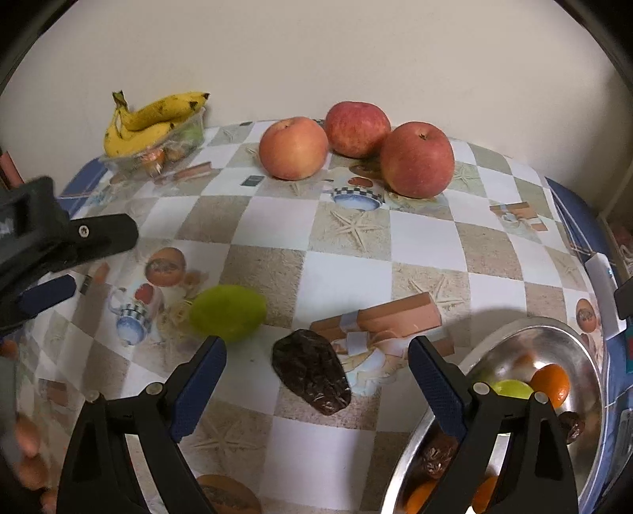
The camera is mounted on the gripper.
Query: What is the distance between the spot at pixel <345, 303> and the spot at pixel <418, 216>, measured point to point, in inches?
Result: Approximately 4.4 inches
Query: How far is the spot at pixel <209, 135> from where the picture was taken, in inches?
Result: Approximately 12.9 inches
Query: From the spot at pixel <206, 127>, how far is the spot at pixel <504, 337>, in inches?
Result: Approximately 19.2 inches
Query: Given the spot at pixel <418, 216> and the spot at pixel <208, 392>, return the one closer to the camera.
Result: The spot at pixel <208, 392>
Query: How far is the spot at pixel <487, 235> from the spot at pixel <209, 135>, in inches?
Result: Approximately 16.3 inches
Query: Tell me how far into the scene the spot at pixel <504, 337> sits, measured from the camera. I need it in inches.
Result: Approximately 4.6 inches
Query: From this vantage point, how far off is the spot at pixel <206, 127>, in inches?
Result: Approximately 13.4 inches
